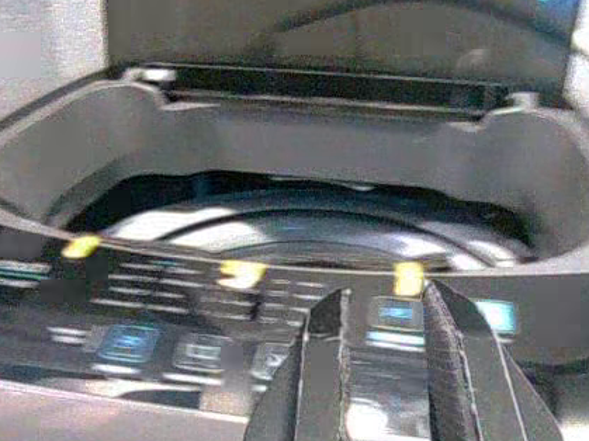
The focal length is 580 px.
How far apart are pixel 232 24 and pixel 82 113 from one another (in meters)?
0.162

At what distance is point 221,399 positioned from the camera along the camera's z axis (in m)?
0.221

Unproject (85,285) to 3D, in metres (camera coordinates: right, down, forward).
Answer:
(-0.096, 0.030, 0.270)

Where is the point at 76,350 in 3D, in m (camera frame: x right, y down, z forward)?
(-0.091, 0.054, 0.242)

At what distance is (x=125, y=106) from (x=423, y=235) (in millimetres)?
314

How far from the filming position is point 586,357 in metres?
0.227

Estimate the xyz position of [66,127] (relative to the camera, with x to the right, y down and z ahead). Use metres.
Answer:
(-0.187, -0.077, 0.483)

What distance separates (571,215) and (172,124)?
35.6 centimetres

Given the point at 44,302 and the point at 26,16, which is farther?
the point at 26,16

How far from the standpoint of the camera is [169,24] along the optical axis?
1.819ft

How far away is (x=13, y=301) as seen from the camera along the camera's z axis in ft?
0.872

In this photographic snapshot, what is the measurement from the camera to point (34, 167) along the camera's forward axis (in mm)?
437

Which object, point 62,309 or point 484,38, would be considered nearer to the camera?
point 62,309

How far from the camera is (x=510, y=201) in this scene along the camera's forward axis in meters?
0.499

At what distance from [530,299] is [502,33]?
0.328 m

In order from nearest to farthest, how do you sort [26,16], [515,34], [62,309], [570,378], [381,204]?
[570,378]
[62,309]
[515,34]
[381,204]
[26,16]

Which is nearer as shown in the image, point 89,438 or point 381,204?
point 89,438

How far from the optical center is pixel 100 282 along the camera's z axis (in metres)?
0.271

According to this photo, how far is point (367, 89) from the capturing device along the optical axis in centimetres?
52.7

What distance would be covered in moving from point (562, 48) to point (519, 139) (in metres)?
0.092

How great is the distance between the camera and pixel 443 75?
527mm

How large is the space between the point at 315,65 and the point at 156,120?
0.159m

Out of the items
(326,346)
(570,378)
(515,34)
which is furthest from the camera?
(515,34)
